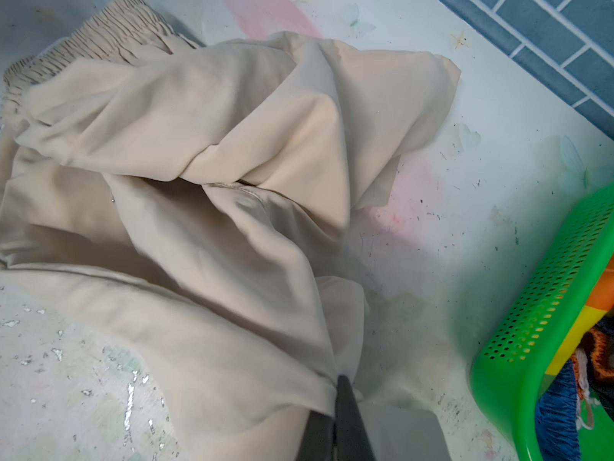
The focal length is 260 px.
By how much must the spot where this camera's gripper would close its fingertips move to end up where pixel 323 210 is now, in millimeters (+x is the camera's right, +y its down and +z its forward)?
(8, -69, 130)

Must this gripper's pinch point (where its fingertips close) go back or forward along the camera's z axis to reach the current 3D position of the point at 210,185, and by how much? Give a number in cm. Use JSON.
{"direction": "forward", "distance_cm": 9.1}

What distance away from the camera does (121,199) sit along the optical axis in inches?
6.60

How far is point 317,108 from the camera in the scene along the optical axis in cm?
17.7

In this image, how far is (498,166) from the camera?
0.32m

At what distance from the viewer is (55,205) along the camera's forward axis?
206mm

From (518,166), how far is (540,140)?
6.1 centimetres

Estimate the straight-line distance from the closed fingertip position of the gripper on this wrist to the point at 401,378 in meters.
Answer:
0.20

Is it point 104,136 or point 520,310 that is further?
point 520,310

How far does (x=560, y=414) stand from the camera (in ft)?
0.74

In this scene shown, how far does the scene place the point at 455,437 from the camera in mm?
244

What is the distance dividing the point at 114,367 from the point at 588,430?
18.09 inches

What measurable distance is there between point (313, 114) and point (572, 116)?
1.409ft

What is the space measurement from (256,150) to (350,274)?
0.15 metres

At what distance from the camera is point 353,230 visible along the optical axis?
0.28 metres

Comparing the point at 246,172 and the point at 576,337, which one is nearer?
the point at 246,172

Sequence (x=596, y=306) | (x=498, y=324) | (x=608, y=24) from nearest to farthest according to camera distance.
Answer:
(x=596, y=306) → (x=498, y=324) → (x=608, y=24)

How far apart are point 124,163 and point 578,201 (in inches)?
19.81

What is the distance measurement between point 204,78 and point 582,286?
0.32 meters

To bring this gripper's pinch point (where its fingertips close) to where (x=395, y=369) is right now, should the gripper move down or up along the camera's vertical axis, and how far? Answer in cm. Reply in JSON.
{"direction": "down", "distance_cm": 7.9}

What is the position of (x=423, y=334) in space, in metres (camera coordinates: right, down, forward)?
(0.125, 0.104, 0.261)

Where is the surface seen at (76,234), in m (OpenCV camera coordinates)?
(-0.173, 0.003, 0.213)

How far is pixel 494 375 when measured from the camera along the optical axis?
0.696ft

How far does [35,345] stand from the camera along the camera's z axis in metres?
0.23

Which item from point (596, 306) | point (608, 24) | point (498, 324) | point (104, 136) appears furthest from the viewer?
point (608, 24)

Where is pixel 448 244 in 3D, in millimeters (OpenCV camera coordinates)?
(164, 15, 285)

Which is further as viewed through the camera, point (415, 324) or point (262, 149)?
point (415, 324)
